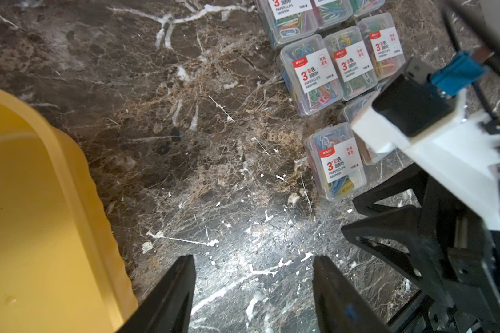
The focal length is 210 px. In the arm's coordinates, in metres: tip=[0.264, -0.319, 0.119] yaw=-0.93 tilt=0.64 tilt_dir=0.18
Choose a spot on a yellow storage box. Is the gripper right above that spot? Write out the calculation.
Yellow storage box: pixel (65, 162)
Spot straight below the gripper: (216, 215)
Offset right in the image ~ -0.092 m
Offset up in the image ~ 0.045 m
Image right, in the arm's axes = (cos(yaw), sin(yaw)) = (cos(-0.93), sin(-0.93)) = (0.598, -0.802)
Image up, in the arm's axes = (-sin(yaw), cos(yaw)) = (0.802, 0.598)
Move = offset right * image right + offset up * image up = -0.092 * (0.598, -0.802) + 0.045 * (0.802, 0.598) = (-0.019, 0.101) m
Goal = tip + move = (0.264, -0.319) + (-0.019, 0.101) = (0.245, -0.218) m
Length of the move = sqrt((-0.019)**2 + 0.101**2) = 0.103 m
Lined up (within 0.02 m)? 0.103 >= 0.02, so no
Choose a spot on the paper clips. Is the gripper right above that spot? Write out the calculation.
Paper clips: pixel (318, 75)
Spot straight below the gripper: (216, 215)
Offset right in the image ~ 0.098 m
Offset up in the image ~ 0.131 m
Image right, in the arm's axes = (cos(yaw), sin(yaw)) = (cos(-0.93), sin(-0.93)) = (0.598, -0.802)
Image up, in the arm's axes = (-sin(yaw), cos(yaw)) = (0.802, 0.598)
Move = offset right * image right + offset up * image up = 0.098 * (0.598, -0.802) + 0.131 * (0.802, 0.598) = (0.164, 0.000) m
Goal = tip + move = (0.264, -0.319) + (0.164, 0.000) = (0.428, -0.319) m
Length of the move = sqrt(0.164**2 + 0.000**2) = 0.164 m
Lined up (within 0.02 m)? 0.164 >= 0.02, so no
